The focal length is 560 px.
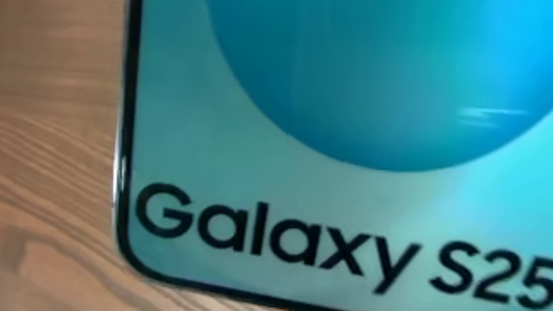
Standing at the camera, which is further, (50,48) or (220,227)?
(50,48)

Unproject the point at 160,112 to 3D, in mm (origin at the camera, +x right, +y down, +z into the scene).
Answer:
(-15, -6, 76)

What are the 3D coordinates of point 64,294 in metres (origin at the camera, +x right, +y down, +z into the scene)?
(-0.182, 0.120, 0.506)

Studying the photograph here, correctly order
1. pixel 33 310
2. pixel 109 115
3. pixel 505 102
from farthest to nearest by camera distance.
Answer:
pixel 33 310 > pixel 109 115 > pixel 505 102

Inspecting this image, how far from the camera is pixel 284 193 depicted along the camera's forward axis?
0.077m

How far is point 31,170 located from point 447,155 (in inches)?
21.23

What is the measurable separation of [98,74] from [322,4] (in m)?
0.460

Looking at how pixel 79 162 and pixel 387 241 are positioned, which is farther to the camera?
pixel 79 162

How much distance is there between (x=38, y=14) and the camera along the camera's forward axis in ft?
1.839

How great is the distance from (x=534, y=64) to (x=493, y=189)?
17mm

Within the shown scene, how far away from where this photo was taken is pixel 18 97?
571 millimetres

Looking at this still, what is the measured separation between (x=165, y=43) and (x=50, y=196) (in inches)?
19.42

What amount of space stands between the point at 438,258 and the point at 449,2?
3.4 cm

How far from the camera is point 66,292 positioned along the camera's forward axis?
505 mm

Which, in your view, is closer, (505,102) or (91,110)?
(505,102)

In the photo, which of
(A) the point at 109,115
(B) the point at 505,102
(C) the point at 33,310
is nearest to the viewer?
(B) the point at 505,102

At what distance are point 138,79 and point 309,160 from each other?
25 mm

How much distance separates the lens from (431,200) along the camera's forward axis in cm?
7.3

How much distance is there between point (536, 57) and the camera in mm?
66

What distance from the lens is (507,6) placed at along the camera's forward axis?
65mm

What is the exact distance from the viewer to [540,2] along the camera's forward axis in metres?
0.064

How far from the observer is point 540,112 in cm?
6.8

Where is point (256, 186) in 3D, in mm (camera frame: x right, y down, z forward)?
(-2, 4, 77)
